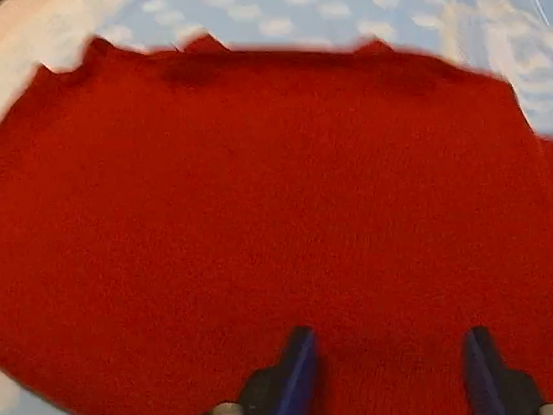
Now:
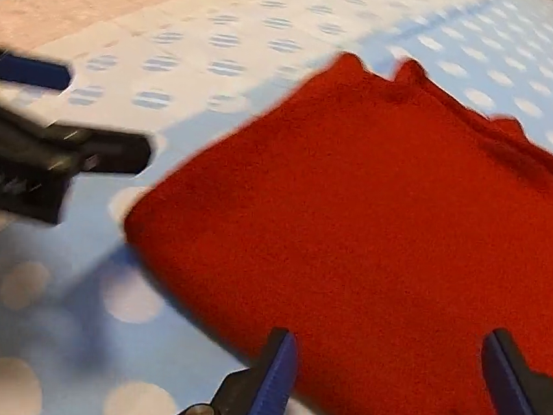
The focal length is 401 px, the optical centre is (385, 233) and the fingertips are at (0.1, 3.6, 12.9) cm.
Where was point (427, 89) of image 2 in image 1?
[108, 55]
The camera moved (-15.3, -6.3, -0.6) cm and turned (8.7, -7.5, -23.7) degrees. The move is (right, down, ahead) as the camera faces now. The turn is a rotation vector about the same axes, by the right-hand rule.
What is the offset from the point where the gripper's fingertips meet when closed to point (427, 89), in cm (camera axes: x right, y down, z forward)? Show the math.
Match in image 1: (108, 55)
Lens distortion: too large to triangulate
Depth by eye ≈ 29.8 cm
Right of the camera ≈ 3.3 cm
Down from the camera ≈ -11.3 cm
From the fingertips = (right, down, depth) - fingertips = (3.3, -11.3, 29.8) - (0.1, 3.6, 12.9) = (3.2, -14.9, 16.9) cm
Between the fingers? no
